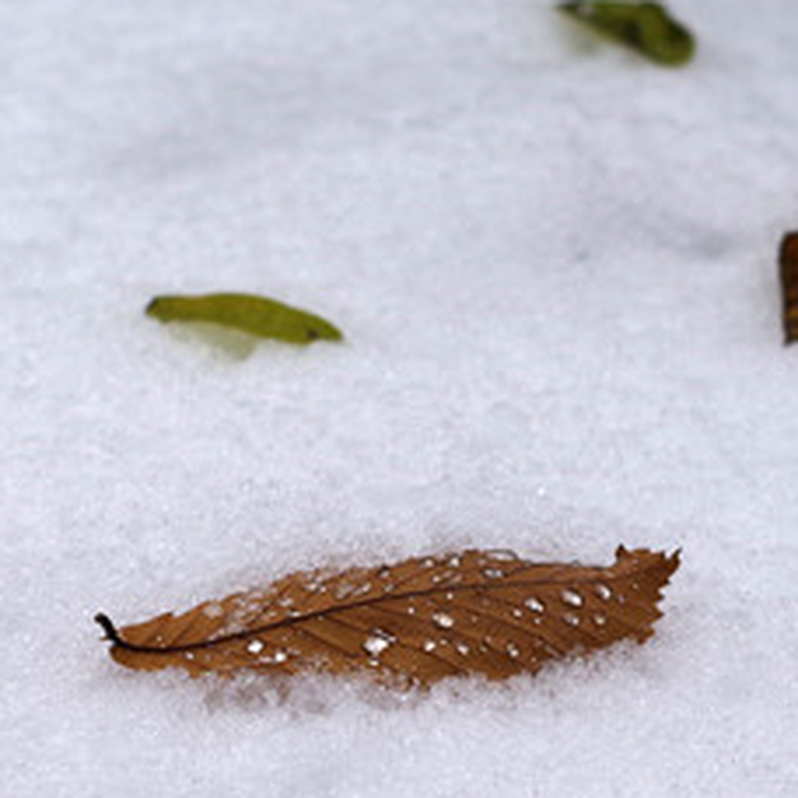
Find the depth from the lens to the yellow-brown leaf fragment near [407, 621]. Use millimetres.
407 mm from the camera.

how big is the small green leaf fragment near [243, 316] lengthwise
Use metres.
Approximately 0.032 m.

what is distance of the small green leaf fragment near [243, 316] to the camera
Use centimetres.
The small green leaf fragment near [243, 316] sits about 47.1 cm away.

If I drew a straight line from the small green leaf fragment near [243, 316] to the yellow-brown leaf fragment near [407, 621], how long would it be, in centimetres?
Roughly 8.4 cm in a straight line.

